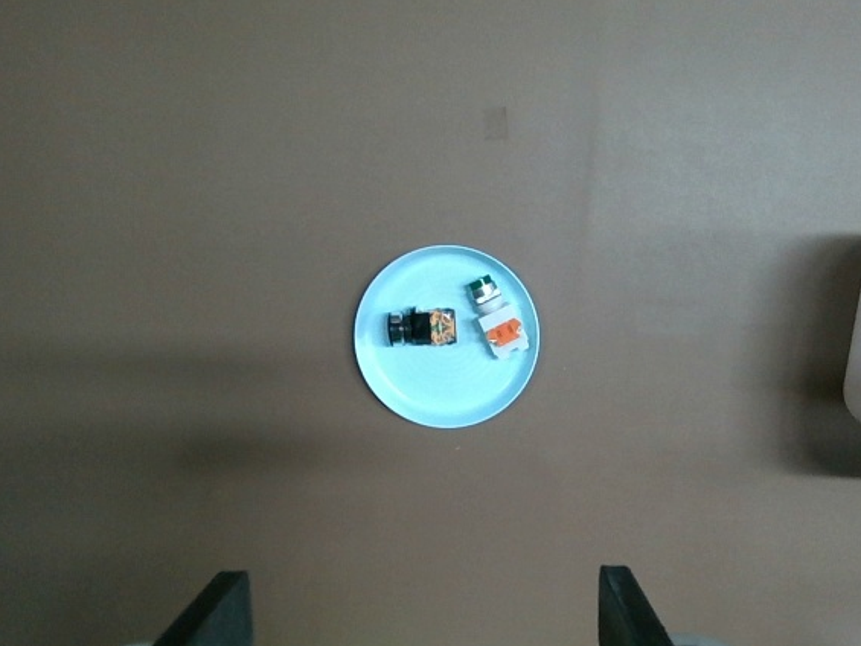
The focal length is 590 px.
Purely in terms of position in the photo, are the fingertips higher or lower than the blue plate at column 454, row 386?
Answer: lower
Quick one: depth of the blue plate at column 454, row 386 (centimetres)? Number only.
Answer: 61.0
